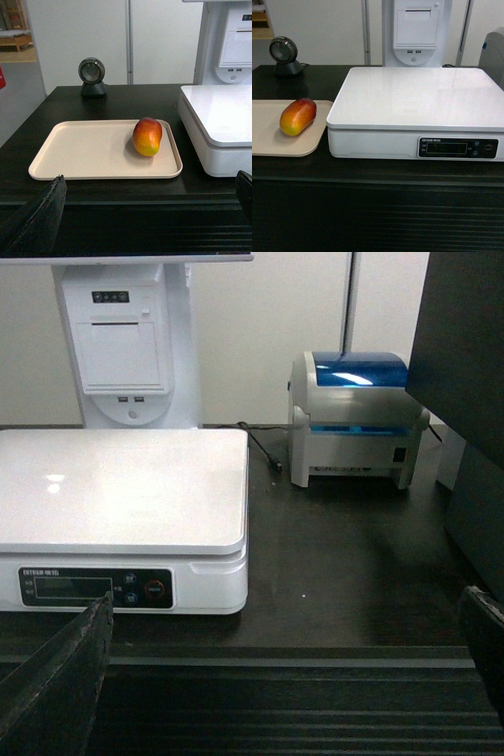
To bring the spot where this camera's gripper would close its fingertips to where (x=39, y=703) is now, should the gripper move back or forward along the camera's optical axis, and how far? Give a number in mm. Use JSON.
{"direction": "back", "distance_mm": 34}

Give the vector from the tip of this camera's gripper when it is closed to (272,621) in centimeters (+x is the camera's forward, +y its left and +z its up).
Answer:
(28.7, -1.2, -8.3)

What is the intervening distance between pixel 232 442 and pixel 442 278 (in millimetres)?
279

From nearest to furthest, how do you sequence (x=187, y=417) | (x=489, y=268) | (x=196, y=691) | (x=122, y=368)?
(x=489, y=268) → (x=196, y=691) → (x=122, y=368) → (x=187, y=417)

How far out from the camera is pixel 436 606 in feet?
1.33

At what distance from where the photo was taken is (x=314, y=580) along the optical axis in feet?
1.44

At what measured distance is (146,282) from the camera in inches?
20.98

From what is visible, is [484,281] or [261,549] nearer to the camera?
[484,281]

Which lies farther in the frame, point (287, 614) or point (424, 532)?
point (424, 532)

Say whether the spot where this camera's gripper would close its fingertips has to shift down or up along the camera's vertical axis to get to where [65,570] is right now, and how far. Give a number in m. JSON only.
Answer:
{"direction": "down", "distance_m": 0.030}

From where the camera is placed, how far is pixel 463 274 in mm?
363

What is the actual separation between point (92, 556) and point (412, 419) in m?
0.44

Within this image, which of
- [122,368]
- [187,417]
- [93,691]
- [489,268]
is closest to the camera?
[93,691]

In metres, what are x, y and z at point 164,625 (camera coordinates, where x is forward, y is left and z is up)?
(0.378, 0.079, -0.110)

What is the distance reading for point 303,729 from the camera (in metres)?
0.41

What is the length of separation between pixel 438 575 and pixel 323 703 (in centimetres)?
18.1

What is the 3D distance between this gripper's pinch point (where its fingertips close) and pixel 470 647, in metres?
0.04

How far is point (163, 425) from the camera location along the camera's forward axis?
661mm

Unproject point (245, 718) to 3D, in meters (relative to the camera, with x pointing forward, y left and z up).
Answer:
(0.401, 0.007, -0.207)

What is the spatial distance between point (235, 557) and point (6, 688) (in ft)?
0.95

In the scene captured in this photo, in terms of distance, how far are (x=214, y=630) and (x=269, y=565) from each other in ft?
0.37

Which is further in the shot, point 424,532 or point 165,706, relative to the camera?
point 424,532

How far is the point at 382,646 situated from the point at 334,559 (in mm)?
127

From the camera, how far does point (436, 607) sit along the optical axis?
1.329ft

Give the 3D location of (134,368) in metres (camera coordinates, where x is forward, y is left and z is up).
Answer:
(0.582, 0.162, 0.186)

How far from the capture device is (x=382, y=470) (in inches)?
24.35

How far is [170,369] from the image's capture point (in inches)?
23.41
